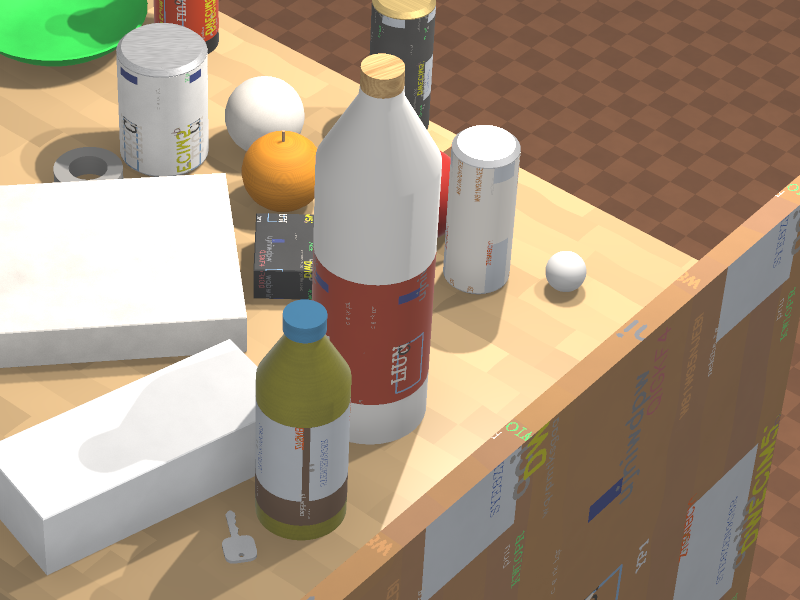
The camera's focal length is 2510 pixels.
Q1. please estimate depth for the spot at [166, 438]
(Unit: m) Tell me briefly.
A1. Along the camera's viewing axis, the spot at [166, 438] is 1.77m out.

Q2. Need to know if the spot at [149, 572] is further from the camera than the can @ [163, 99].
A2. nope

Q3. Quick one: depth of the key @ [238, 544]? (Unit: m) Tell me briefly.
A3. Seen from the camera, the key @ [238, 544] lies at a depth of 1.77m.

